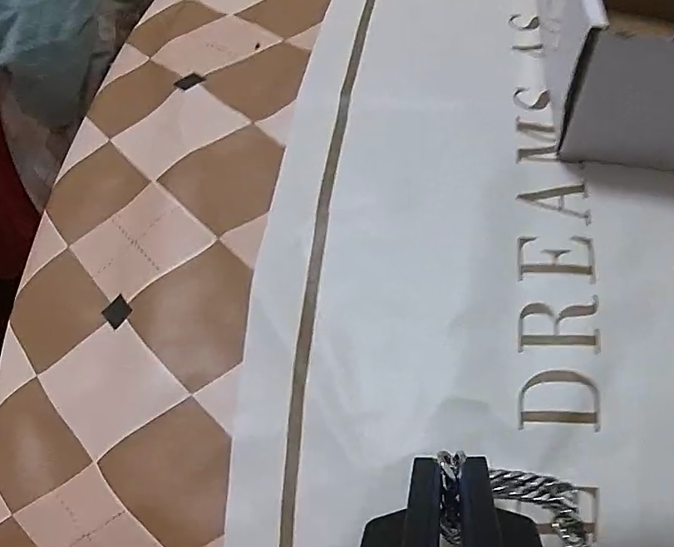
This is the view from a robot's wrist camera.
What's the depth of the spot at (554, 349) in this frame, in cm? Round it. 16 centimeters
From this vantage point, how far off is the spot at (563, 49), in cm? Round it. 16 centimeters
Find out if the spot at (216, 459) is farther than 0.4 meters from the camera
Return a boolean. false
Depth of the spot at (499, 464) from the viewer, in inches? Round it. 6 inches
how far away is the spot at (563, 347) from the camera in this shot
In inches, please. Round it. 6 inches
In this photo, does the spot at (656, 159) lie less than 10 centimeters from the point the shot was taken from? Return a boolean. false
